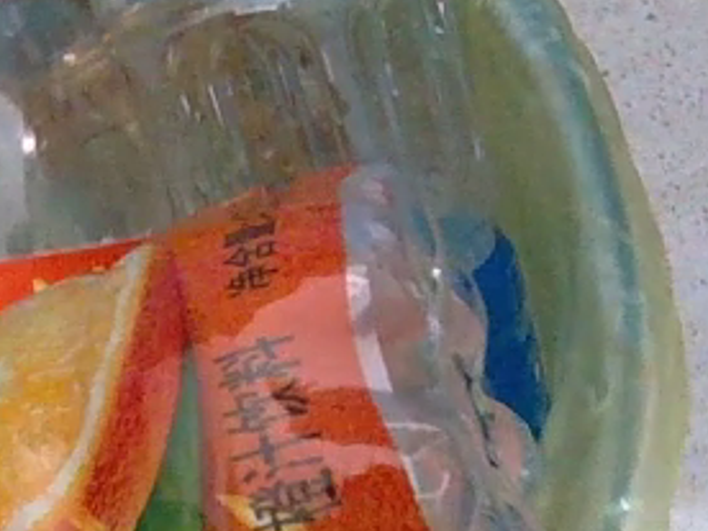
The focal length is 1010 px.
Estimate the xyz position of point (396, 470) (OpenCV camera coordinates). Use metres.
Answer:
(0.004, 0.021, 0.103)

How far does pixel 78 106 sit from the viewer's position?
0.571ft

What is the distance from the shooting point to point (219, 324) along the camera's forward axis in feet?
0.37

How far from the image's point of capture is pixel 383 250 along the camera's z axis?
0.11 metres

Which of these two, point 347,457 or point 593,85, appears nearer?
point 347,457

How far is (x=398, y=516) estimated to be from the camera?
0.333ft

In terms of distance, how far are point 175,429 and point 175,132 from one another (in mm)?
83

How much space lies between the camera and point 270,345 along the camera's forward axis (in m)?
0.11

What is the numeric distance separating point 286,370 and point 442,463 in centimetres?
1.9

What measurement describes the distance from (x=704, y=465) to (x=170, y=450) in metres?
0.35

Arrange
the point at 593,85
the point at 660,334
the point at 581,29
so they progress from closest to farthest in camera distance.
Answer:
the point at 660,334 → the point at 593,85 → the point at 581,29

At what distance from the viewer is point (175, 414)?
0.11 metres

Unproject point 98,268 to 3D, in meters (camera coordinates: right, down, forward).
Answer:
(-0.043, 0.000, 0.165)

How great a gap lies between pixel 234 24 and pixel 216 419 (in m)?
0.09

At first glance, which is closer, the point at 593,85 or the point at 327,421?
the point at 327,421

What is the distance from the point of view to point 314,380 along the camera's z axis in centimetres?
10.7

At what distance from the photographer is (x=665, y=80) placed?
19.70 inches

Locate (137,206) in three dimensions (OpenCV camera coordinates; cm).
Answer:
(-3.9, -1.0, 17.6)

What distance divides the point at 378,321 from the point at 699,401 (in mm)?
356

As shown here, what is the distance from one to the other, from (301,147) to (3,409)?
0.272 ft

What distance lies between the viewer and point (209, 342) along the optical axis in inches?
4.45

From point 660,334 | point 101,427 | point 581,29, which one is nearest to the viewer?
point 101,427
